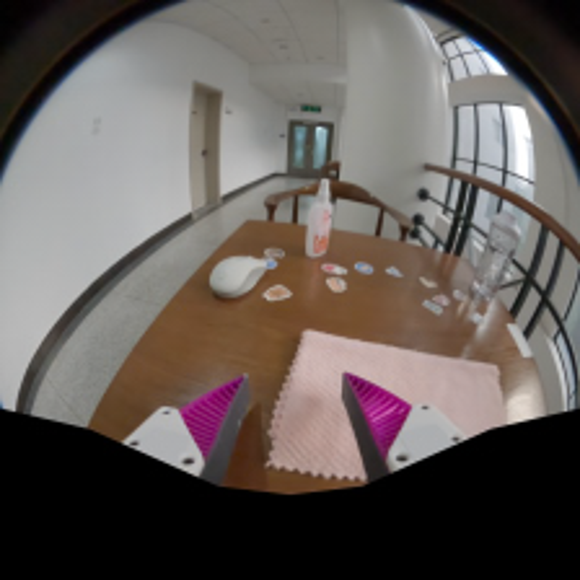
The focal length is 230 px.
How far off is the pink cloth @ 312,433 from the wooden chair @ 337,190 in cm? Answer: about 111.1 cm
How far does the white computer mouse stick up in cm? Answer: about 3.8 cm
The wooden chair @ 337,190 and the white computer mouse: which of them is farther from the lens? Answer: the wooden chair
